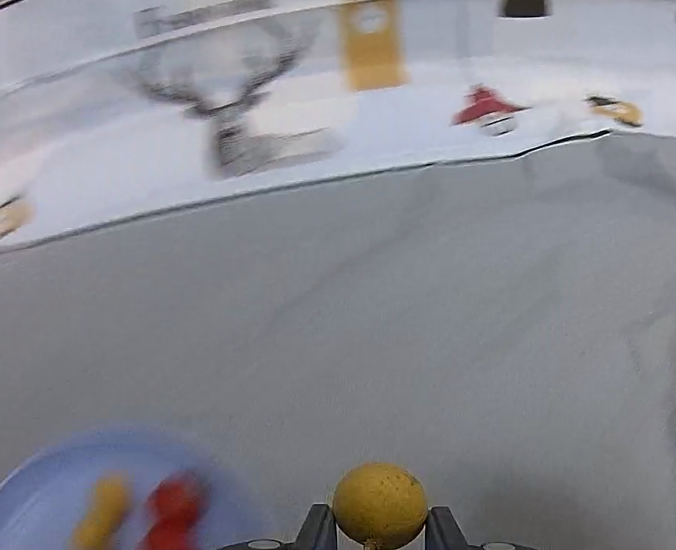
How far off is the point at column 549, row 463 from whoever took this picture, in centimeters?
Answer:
32.1 centimeters, roughly.
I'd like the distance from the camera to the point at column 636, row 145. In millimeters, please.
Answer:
The depth is 501 millimeters.
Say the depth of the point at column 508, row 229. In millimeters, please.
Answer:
It's about 453 millimeters away.
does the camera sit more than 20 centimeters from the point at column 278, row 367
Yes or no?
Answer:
yes
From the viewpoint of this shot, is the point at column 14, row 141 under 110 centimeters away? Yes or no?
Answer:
yes
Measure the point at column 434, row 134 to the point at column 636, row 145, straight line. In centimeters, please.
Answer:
Somewhere around 19.3 centimeters.
